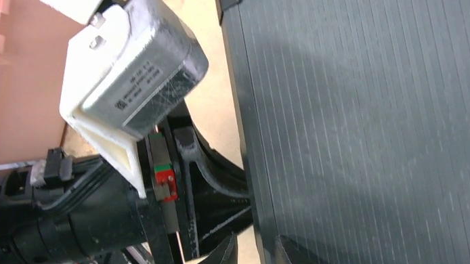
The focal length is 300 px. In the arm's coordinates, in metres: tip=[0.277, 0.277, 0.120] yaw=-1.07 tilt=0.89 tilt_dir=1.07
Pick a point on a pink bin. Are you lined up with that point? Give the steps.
Pink bin: pixel (22, 32)
Where the gripper would land if lowered vertically: (266, 234)
Offset right in the picture ≈ -0.358 m
Offset up in the picture ≈ 0.197 m
Picture right, in the arm's axes = (cos(yaw), sin(yaw)) = (cos(-1.07), sin(-1.07)) = (0.480, -0.877)
Picture up, in the arm's axes = (-sin(yaw), cos(yaw)) = (0.877, 0.480)
Move = offset right · picture right + offset up · picture up = -0.358 · (0.480, -0.877) + 0.197 · (0.877, 0.480) = (0.001, 0.409) m
New position = tip + move = (0.277, 0.277) + (0.001, 0.409) = (0.278, 0.686) m
Length of the move = √(0.001² + 0.409²) = 0.409 m
Lined up (within 0.02 m)? 0.409 ≥ 0.02, so no
